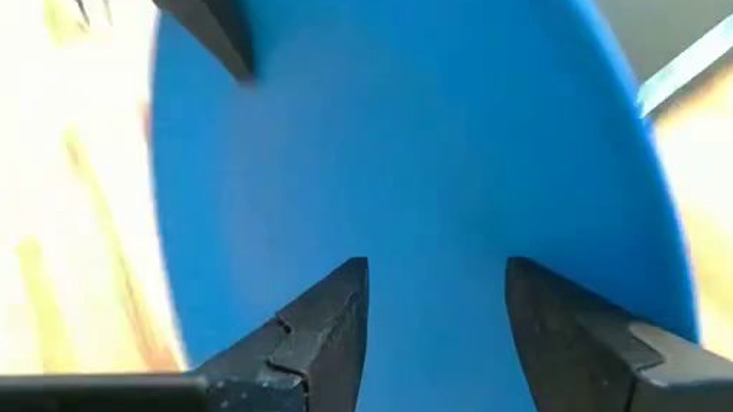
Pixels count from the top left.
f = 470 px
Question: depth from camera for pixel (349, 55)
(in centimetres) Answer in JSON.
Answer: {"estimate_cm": 13.5}

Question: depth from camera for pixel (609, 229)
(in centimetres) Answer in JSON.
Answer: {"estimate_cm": 8.5}

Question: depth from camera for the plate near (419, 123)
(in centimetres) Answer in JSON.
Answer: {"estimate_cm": 12.0}

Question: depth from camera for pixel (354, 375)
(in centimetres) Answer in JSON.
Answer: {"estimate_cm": 8.9}

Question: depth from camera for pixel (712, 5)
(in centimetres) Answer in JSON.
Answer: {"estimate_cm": 29.3}

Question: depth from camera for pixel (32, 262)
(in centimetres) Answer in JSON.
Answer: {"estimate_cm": 29.2}

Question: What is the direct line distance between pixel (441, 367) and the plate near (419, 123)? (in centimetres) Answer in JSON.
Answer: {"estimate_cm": 6.7}

